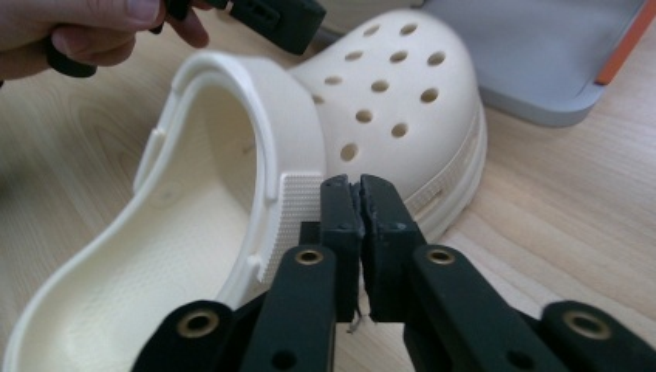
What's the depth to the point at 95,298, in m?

~0.157 m

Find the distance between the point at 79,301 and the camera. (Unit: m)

~0.155 m

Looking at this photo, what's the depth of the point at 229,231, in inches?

~6.6 in

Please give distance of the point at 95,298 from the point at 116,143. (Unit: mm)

~152 mm

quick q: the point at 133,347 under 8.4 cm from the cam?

no

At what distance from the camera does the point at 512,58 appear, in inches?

~8.6 in

